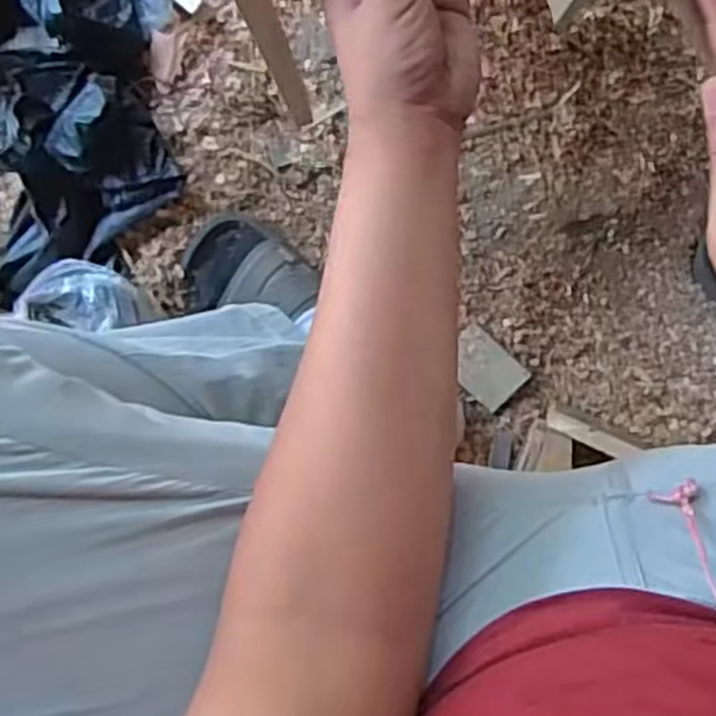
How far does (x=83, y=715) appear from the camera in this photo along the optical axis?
38.8 centimetres

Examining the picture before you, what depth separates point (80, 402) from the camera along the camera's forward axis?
0.413 metres

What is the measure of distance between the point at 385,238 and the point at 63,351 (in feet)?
0.616

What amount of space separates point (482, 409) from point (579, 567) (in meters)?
0.354

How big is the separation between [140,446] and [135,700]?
10.5cm

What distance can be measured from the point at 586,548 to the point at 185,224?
0.478 metres

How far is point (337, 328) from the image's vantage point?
39.4 cm

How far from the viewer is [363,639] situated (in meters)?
0.340

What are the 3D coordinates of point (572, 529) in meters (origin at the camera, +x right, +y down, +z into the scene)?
(0.108, 0.083, 0.420)

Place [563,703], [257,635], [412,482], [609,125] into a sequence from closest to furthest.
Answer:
1. [563,703]
2. [257,635]
3. [412,482]
4. [609,125]

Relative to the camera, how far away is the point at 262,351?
1.849 ft

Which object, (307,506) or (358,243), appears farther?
(358,243)

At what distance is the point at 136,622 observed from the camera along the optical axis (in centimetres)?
39.1

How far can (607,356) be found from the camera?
2.434 feet

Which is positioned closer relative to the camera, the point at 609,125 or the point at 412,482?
the point at 412,482

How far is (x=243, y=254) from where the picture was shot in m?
0.734

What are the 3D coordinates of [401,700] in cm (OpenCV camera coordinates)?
(1.9, 12.9, 34.3)

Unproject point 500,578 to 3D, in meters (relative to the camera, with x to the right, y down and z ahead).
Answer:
(0.070, 0.103, 0.414)

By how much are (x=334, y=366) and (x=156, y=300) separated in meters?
0.399

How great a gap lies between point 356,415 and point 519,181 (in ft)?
1.400

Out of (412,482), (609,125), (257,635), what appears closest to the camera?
(257,635)

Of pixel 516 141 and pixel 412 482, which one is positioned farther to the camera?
pixel 516 141

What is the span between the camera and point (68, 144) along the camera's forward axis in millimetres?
689
